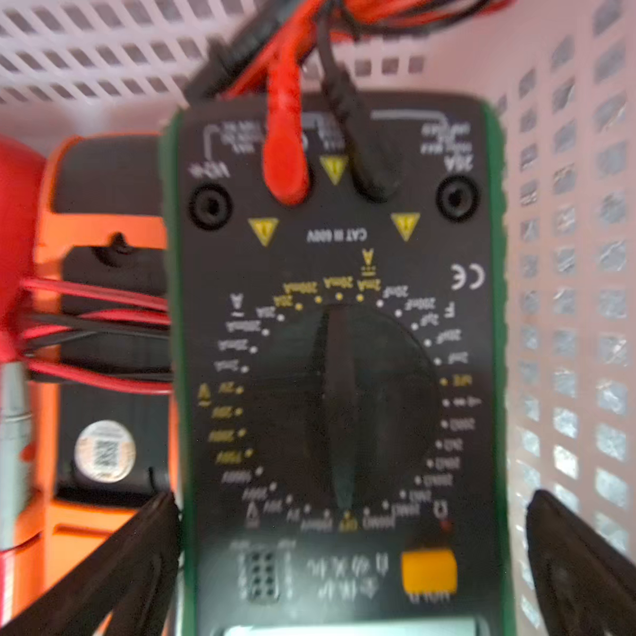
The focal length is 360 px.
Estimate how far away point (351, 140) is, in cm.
7.4
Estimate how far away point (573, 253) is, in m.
0.091
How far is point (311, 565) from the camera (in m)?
0.085
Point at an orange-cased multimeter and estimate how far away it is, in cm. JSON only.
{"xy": [104, 433], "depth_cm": 11.8}
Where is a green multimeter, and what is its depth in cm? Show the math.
Location: (338, 301)
Edges: (176, 370), (504, 362)
Size in pixels = √((504 - 176)² + (370 - 362)²) = 328 px
Actual size ≈ 7.7 cm
Distance from the camera = focal length × actual size / size in pixels = 360 × 7.7 / 328 = 8.5 cm
